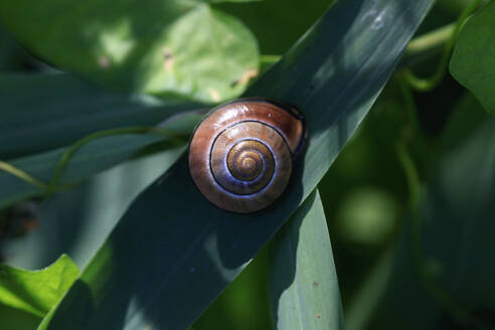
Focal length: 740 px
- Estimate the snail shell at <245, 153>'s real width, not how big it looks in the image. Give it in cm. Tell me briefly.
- The snail shell at <245, 153> is approximately 2 centimetres in width.
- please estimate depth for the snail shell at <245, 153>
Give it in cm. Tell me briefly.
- The z-distance from the camera to the snail shell at <245, 153> is 13 centimetres.
